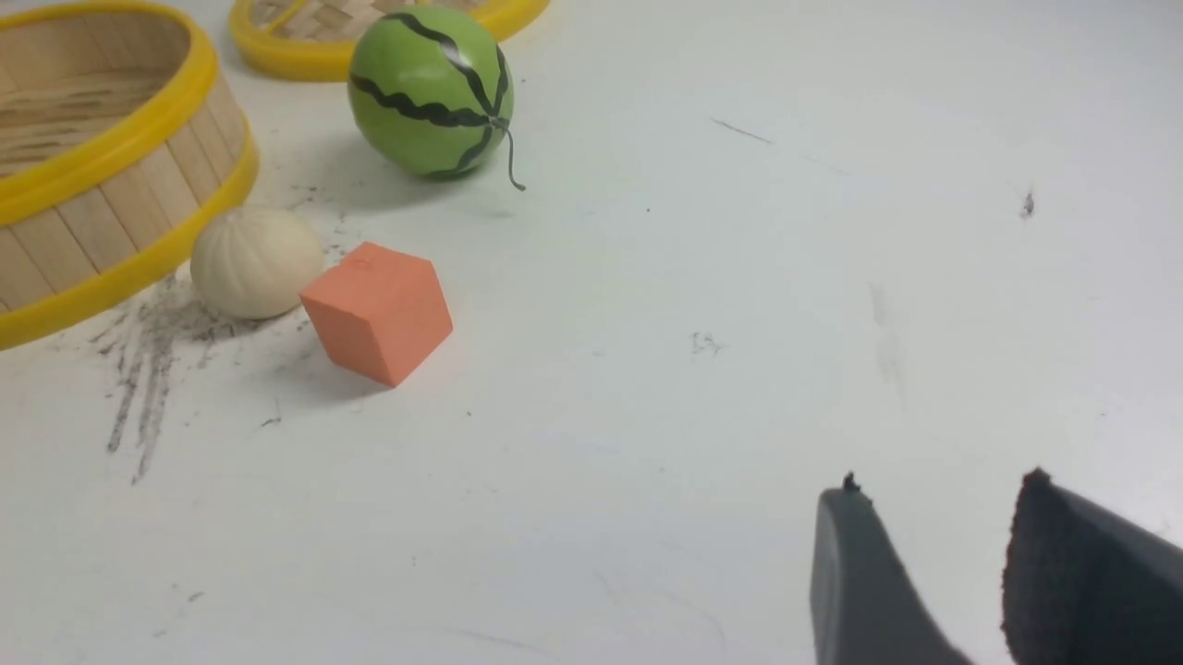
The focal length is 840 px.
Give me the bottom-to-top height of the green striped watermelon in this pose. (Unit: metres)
The green striped watermelon rises 0.072m from the table.

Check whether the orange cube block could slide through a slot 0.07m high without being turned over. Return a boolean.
True

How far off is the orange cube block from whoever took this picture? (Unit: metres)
In this image, the depth of the orange cube block is roughly 0.291m.

